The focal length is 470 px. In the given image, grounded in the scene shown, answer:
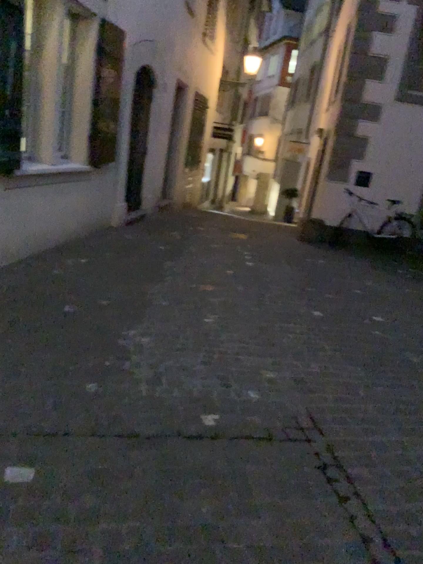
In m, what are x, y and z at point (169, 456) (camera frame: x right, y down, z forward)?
(-0.18, 0.81, 2.12)

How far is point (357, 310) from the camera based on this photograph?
468 cm

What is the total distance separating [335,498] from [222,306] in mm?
2431

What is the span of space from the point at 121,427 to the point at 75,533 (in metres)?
0.66

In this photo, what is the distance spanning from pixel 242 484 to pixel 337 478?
0.47m

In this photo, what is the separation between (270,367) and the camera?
3229 millimetres

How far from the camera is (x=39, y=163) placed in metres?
4.87

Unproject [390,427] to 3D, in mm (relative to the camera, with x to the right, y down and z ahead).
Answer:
(1003, 848, 2637)

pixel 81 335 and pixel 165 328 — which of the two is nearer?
pixel 81 335

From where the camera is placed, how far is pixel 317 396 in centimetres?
292

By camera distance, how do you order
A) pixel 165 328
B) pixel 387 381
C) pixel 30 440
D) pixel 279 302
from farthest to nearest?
1. pixel 279 302
2. pixel 165 328
3. pixel 387 381
4. pixel 30 440

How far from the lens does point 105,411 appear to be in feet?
7.79

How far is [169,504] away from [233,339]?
1.86 metres

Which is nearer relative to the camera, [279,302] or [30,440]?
[30,440]

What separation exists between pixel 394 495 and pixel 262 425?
27.8 inches

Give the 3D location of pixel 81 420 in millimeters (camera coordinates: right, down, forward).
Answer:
(-621, 697, 2266)

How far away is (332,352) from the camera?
3613 mm

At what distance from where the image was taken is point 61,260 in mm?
4855

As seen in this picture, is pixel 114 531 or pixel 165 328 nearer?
pixel 114 531

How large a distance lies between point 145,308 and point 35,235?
1674 mm

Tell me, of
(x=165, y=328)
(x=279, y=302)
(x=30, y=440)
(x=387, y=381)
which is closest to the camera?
(x=30, y=440)

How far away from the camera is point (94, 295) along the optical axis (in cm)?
405

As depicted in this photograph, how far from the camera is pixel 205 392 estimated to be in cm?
275
